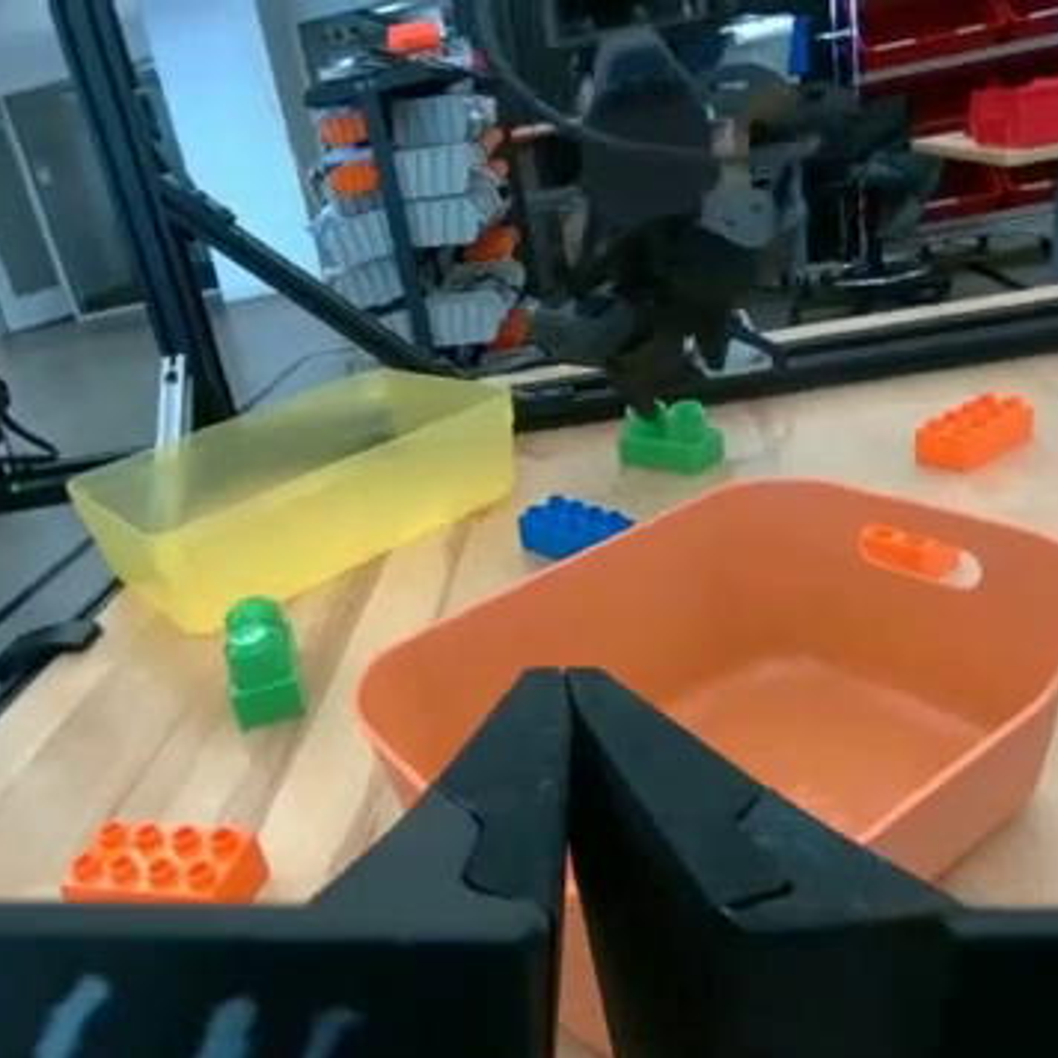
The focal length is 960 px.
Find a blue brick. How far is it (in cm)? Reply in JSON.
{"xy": [566, 524], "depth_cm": 52.0}
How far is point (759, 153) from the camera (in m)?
2.88
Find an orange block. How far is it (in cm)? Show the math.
Pixel: (150, 863)
Opposite edges: (72, 861), (265, 861)
Apparent size = 265 - 72 = 193 px
Actual size: about 7.0 cm
Distance = focal length * actual size / apparent size = 960 * 7.0 / 193 = 34.8 cm
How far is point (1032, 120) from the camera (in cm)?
217.3
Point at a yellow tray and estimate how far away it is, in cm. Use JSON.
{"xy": [230, 518], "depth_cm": 52.0}
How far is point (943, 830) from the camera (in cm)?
25.6
